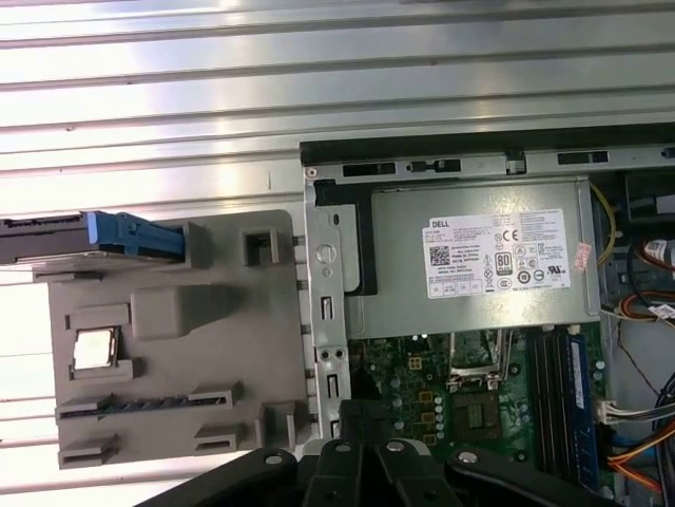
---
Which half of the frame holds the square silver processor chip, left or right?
left
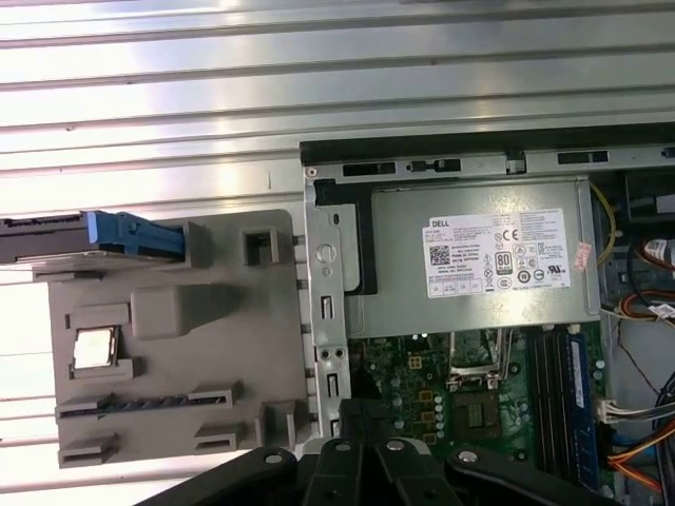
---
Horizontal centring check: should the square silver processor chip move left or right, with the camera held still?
right
